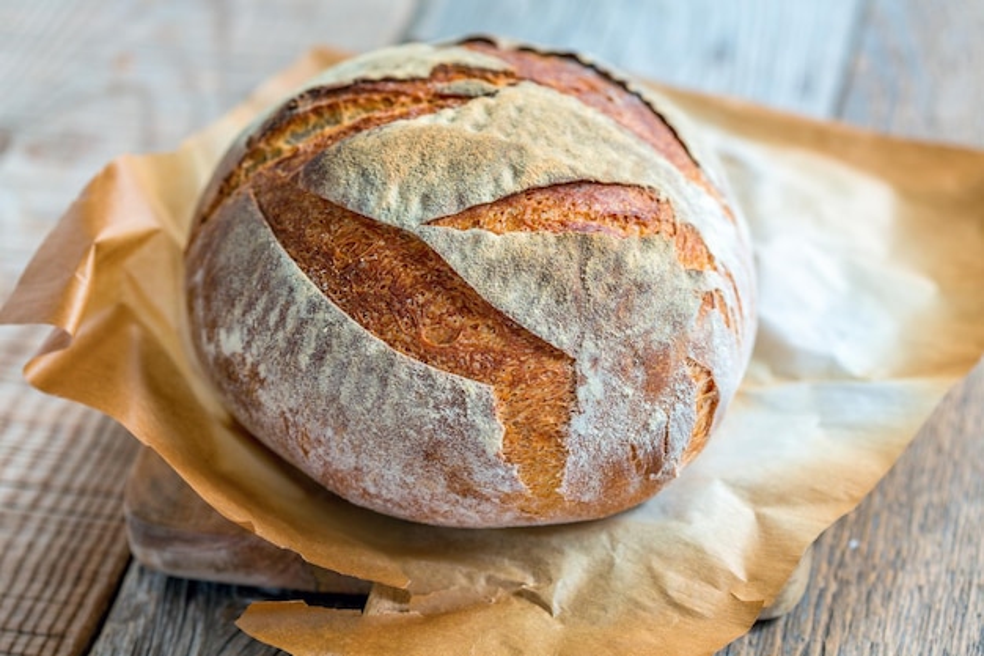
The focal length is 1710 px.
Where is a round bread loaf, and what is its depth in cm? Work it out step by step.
Position in the image: (473, 285)
Endpoints: (190, 243), (752, 328)
Size in pixels = sqrt((752 - 190)**2 + (328 - 243)**2) = 568 px
Actual size ~ 22.0 cm
Depth = focal length * actual size / size in pixels = 1710 * 22.0 / 568 = 66.2 cm
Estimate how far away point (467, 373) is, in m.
0.646
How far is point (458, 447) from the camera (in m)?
0.644
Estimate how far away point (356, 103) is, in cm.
71.6
